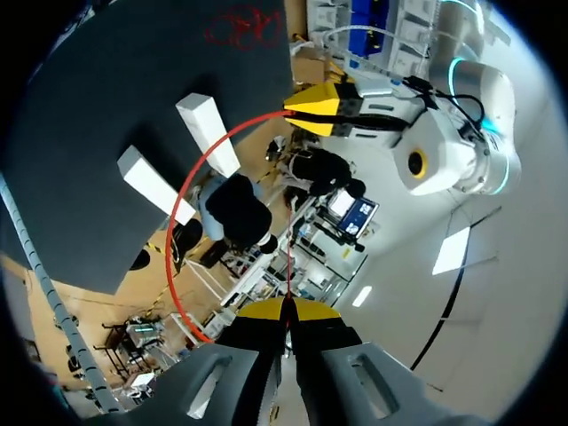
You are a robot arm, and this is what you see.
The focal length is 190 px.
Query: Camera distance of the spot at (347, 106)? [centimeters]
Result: I'd say 13.6 cm.
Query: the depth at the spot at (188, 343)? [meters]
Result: Approximately 3.362 m.
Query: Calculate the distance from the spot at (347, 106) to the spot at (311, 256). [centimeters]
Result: I get 614.2 cm.
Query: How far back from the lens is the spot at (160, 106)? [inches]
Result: I'd say 13.2 in.
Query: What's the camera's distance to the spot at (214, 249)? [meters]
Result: Maybe 2.331 m.
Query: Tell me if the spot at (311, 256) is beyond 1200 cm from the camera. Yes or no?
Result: no
